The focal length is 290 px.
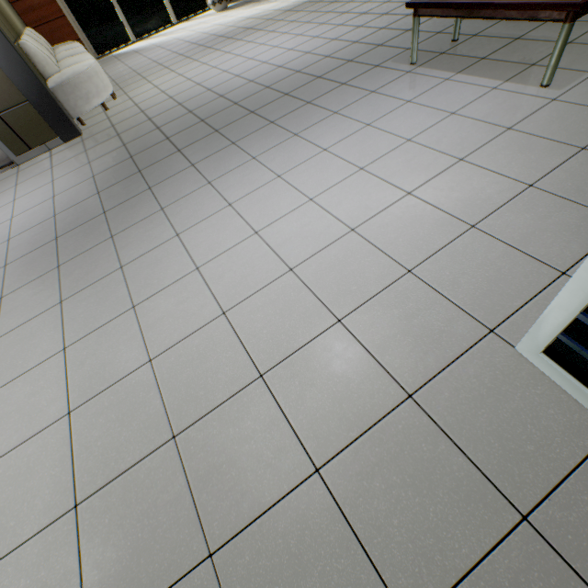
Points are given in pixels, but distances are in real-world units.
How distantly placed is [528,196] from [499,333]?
1.02 metres

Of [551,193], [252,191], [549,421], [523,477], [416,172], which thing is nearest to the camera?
[523,477]

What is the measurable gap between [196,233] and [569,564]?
2548 mm

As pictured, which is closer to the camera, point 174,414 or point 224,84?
point 174,414

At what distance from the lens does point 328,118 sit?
3.00m

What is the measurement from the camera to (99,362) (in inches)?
70.9

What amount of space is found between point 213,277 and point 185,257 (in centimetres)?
37

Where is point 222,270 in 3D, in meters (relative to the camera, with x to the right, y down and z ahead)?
(-0.49, -0.16, 2.03)

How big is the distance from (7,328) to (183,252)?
1.42m

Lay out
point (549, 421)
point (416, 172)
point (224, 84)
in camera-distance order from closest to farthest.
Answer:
point (549, 421)
point (416, 172)
point (224, 84)

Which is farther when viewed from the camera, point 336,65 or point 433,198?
point 336,65

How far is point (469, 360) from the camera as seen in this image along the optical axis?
1.31 m

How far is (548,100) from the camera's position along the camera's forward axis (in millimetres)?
2318

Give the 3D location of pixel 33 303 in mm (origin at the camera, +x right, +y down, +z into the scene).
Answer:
(-2049, 76, 2312)

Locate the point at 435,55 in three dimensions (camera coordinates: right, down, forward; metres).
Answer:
(1.60, -2.68, 3.31)

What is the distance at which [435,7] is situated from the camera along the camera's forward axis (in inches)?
108

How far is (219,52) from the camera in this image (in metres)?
5.71

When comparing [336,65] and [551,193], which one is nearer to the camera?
[551,193]

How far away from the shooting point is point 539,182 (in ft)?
6.02

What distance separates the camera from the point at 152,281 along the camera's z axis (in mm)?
2135

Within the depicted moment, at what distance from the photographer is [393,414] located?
1.25 meters

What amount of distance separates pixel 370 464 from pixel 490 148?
228 centimetres

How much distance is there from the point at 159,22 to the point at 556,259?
39.9 ft
